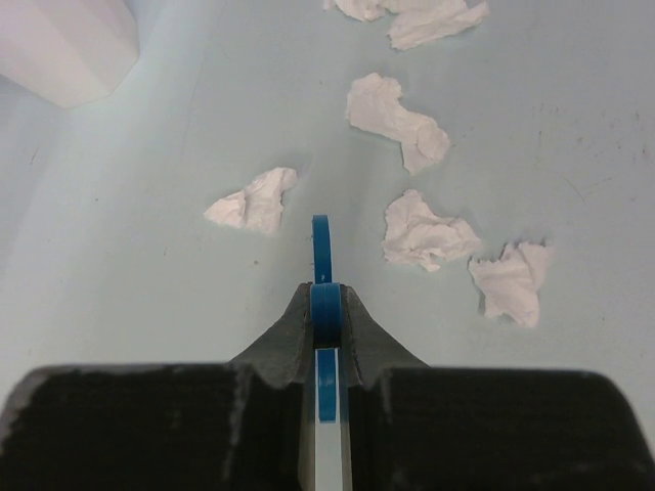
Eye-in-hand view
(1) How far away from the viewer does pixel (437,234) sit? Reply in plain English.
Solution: 14.9 inches.
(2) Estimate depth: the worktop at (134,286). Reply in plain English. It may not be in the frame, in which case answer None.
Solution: The camera is 16.6 inches from the worktop at (134,286).
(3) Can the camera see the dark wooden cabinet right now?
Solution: No.
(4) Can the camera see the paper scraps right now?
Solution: Yes.
